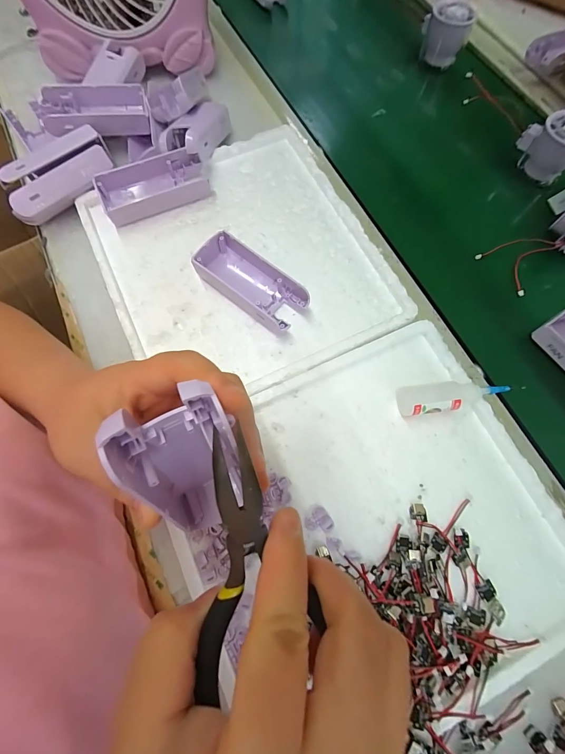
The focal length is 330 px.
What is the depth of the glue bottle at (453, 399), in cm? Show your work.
Opposite edges: (397, 404), (510, 387)
True size ≈ 9.5 cm
Apparent size = √((510 − 397)² + (404 − 387)²) = 114 px
Depth = focal length × true size / apparent size = 330 × 9.5 / 114 = 27.5 cm
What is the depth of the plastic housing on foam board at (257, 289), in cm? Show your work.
Opposite edges: (207, 240), (303, 312)
True size ≈ 11.1 cm
Apparent size = √((303 − 207)² + (312 − 240)²) = 120 px
Depth = focal length × true size / apparent size = 330 × 11.1 / 120 = 30.5 cm
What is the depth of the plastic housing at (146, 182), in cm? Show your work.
Opposite edges: (101, 203), (204, 167)
True size ≈ 11.2 cm
Apparent size = √((204 − 101)² + (203 − 167)²) = 109 px
Depth = focal length × true size / apparent size = 330 × 11.2 / 109 = 33.9 cm
